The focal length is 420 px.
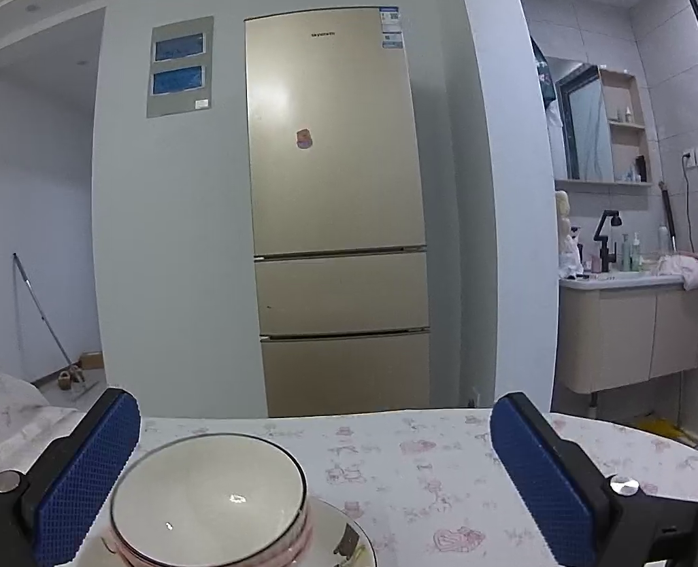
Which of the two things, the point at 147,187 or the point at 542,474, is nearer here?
the point at 542,474

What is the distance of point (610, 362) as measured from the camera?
133.5 centimetres

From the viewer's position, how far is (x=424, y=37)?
166.3cm

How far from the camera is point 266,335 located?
1.246 metres

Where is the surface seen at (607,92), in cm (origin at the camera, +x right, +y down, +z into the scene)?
(131.9, -93.2, 163.7)

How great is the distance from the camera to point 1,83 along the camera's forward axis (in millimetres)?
2013

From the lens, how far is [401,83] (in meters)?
1.186

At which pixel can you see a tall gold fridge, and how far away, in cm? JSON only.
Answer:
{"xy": [338, 206], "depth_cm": 121.4}

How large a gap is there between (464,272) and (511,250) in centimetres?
40.5

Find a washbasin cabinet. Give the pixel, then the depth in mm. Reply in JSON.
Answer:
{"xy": [630, 332], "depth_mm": 1319}

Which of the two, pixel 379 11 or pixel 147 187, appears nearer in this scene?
pixel 379 11

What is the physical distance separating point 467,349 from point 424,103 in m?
1.065

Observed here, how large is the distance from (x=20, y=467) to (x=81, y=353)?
3.380 meters

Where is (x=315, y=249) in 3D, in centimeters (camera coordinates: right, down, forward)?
(-9.8, -10.1, 122.3)

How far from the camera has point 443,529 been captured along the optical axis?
321 mm

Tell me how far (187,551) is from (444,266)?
1670 millimetres

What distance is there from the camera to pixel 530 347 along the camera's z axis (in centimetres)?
133.3

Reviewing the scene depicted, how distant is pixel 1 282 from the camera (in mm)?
2222

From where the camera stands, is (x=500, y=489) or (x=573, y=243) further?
(x=573, y=243)

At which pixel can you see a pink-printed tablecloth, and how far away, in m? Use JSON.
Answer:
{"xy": [484, 505], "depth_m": 0.351}
